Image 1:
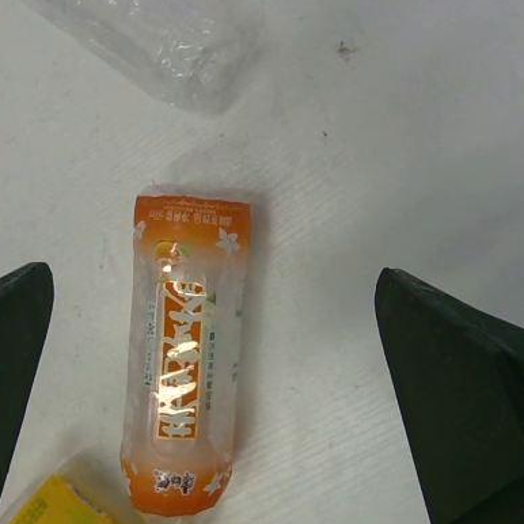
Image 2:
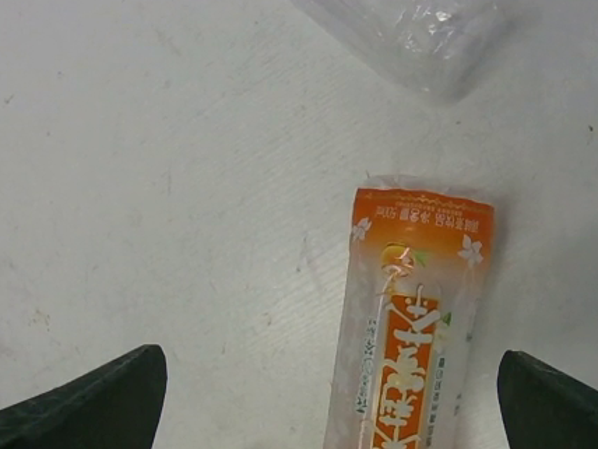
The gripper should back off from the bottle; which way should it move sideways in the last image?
left

